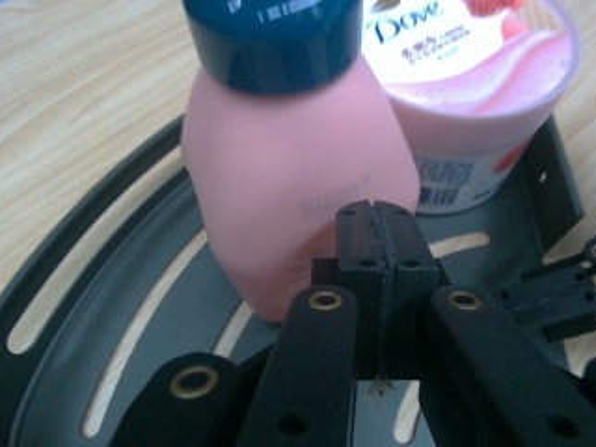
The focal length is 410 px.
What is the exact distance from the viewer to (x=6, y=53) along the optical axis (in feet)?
0.929

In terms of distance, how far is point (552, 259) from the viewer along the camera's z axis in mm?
181

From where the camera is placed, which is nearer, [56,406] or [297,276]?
[297,276]

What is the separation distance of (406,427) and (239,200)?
11.0 cm

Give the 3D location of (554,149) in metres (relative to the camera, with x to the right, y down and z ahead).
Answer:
(0.111, -0.032, 0.166)

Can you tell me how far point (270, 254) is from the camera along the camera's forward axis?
122 millimetres

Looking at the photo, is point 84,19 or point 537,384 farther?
point 84,19

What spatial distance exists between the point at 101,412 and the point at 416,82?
0.583 feet

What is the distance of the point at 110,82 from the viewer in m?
0.262

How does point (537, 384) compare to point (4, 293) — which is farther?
point (4, 293)

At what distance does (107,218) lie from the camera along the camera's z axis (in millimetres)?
207

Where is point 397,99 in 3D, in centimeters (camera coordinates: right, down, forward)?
(3.6, -4.5, 14.3)

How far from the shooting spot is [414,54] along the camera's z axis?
15.2cm

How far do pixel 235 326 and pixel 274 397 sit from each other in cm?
13.2

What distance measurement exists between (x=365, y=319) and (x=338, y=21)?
64mm

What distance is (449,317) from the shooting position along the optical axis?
67 mm

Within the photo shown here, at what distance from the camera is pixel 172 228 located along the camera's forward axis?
0.675 ft
